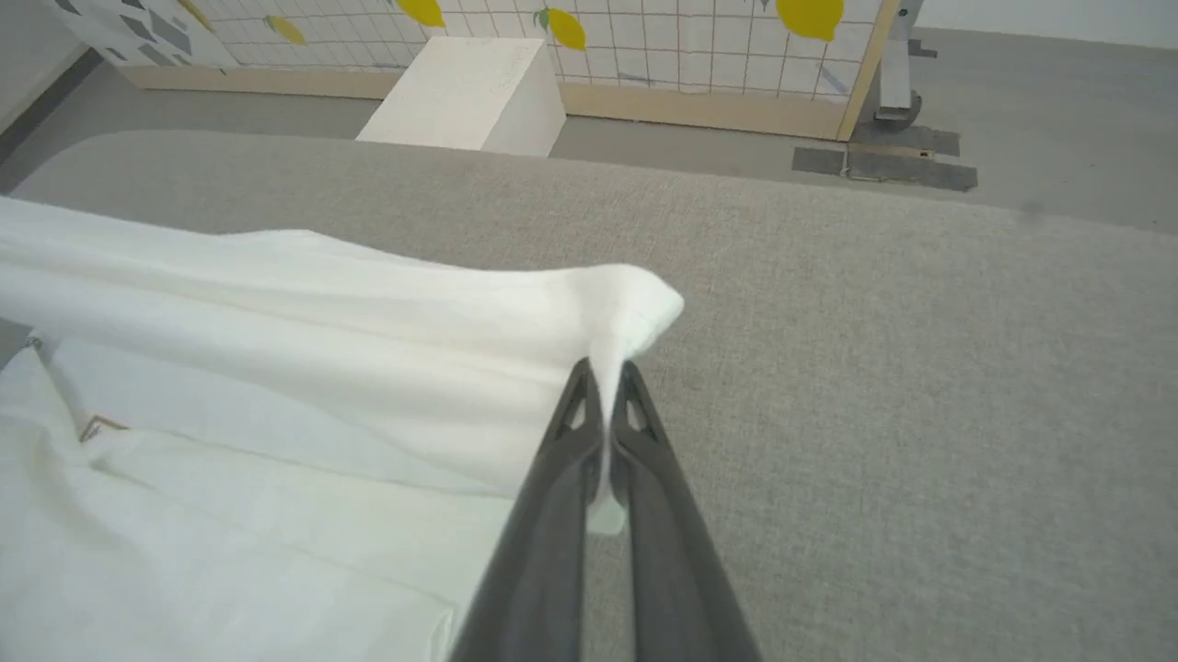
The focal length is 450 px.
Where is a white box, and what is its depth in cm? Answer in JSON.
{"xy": [472, 99], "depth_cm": 66.9}
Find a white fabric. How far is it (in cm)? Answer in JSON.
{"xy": [214, 539], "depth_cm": 17.4}
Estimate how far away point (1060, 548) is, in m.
0.132
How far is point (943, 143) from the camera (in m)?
0.653
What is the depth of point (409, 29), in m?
0.777
